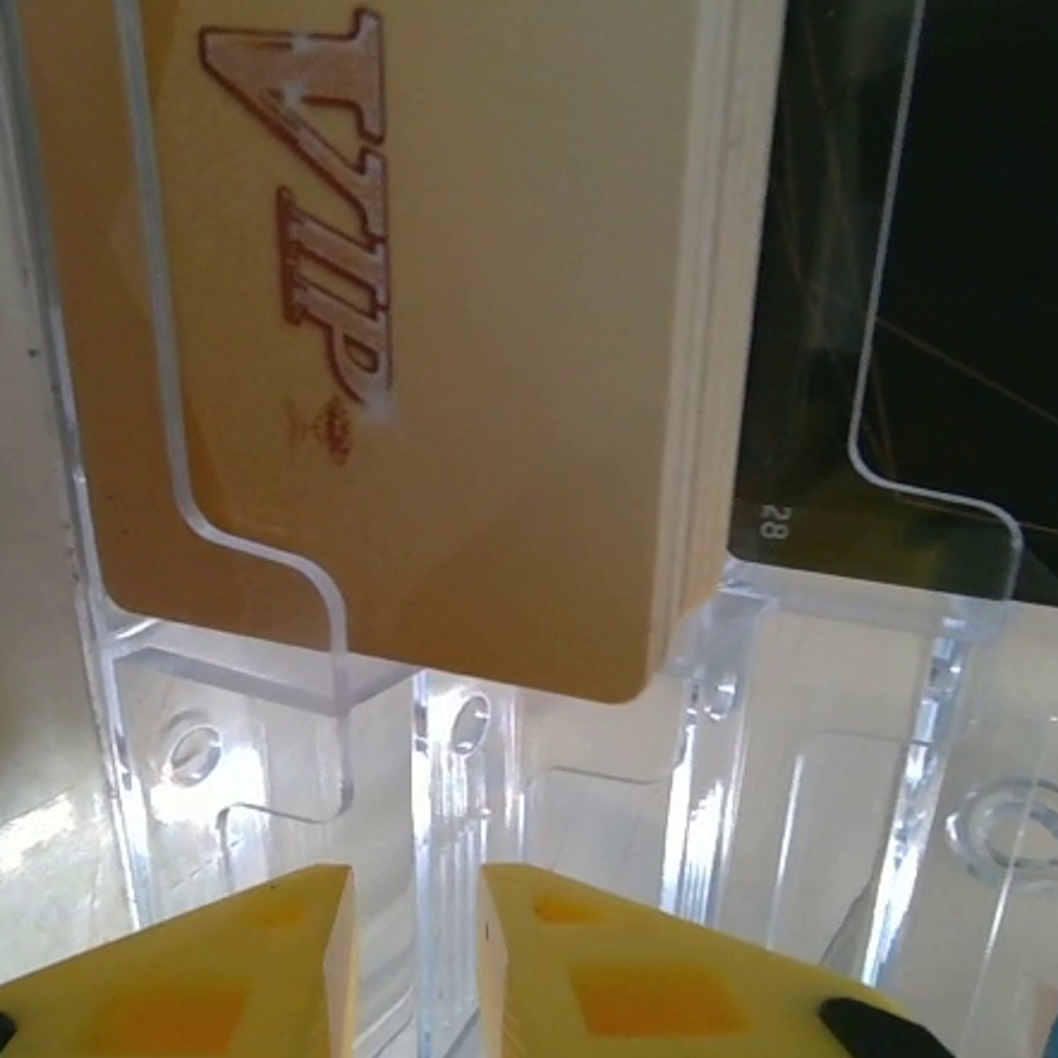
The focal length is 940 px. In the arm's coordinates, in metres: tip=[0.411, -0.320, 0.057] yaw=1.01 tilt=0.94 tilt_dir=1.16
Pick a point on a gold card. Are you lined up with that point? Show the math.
Gold card: pixel (424, 187)
Where the gripper would land if lowered straight down: (190, 799)
Error right in the picture ~ -0.004 m
Error up in the picture ~ 0.067 m
Picture right, in the arm's axes = (cos(yaw), sin(yaw)) = (cos(1.01), sin(1.01)) = (0.532, 0.847)
Picture up, in the arm's axes = (-sin(yaw), cos(yaw)) = (-0.847, 0.532)
Move = error right * picture right + error up * picture up = -0.004 * (0.532, 0.847) + 0.067 * (-0.847, 0.532) = (-0.059, 0.032) m
Goal = tip + move = (0.411, -0.320) + (-0.059, 0.032) = (0.352, -0.288) m
Distance to move = sqrt((-0.059)**2 + 0.032**2) = 0.067 m
Lined up (within 0.02 m)? 0.067 >= 0.02, so no
